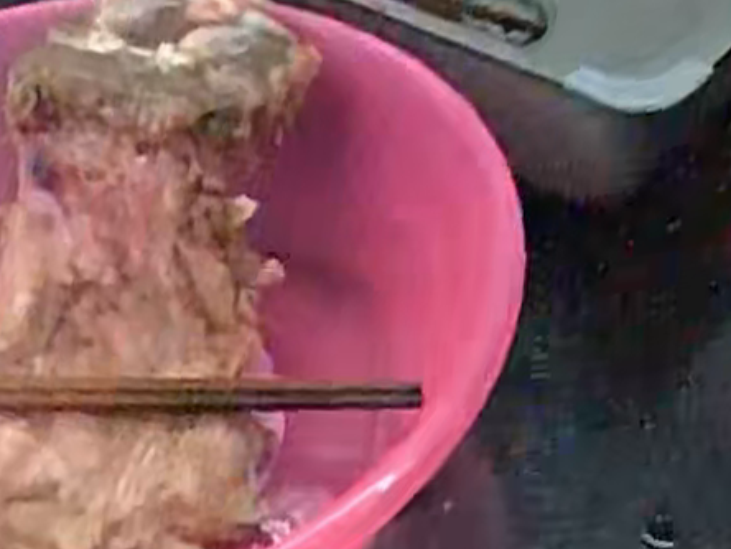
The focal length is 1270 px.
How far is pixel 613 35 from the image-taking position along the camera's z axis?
2.425 ft

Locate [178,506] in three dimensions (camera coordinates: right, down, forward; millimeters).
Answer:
(-65, 81, 446)

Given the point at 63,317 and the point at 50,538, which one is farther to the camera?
the point at 63,317

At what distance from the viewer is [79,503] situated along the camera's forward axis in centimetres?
45.2

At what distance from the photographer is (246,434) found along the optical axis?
477 millimetres

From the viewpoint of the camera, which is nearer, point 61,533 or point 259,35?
point 61,533

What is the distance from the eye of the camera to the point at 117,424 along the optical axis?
479 millimetres

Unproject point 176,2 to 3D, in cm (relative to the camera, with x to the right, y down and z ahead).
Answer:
(-7.8, -11.2, 52.0)

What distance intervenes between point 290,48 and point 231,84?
0.135ft

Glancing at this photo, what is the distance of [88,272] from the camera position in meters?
0.519

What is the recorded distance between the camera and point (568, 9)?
720 millimetres

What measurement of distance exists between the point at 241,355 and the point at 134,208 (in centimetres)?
7.4

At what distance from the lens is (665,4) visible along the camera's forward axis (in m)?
0.729

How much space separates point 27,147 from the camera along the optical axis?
0.500 m

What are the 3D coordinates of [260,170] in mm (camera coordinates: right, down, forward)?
(-40, -40, 486)

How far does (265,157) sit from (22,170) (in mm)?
104

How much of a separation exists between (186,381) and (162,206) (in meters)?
0.070

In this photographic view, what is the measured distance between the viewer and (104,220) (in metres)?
0.519

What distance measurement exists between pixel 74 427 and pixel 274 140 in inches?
5.14

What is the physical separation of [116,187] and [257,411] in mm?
108
